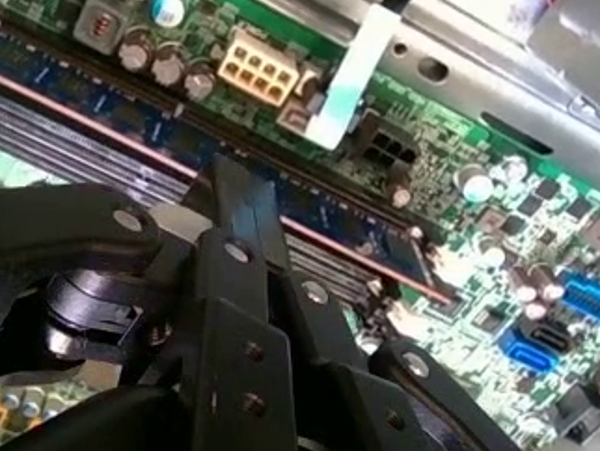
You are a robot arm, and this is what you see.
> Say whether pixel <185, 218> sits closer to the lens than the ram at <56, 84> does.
yes
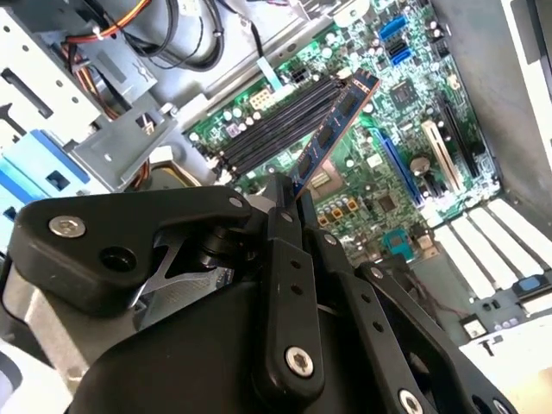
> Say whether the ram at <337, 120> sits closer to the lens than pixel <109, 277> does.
no
